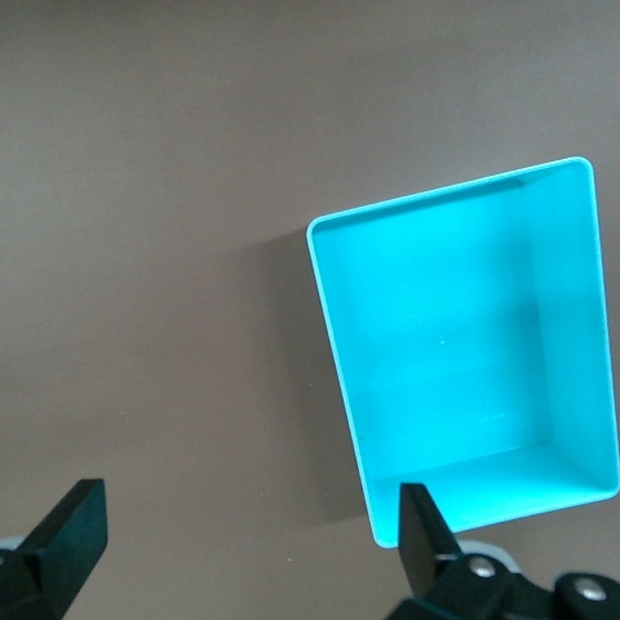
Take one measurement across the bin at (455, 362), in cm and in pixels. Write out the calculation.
True span ≈ 25.8 cm
Edge pixels: (340, 384), (607, 324)
Span in the image = √((607 − 340)² + (384 − 324)²) = 274 px
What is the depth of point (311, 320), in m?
0.53
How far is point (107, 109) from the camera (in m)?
0.48
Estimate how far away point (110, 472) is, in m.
0.56
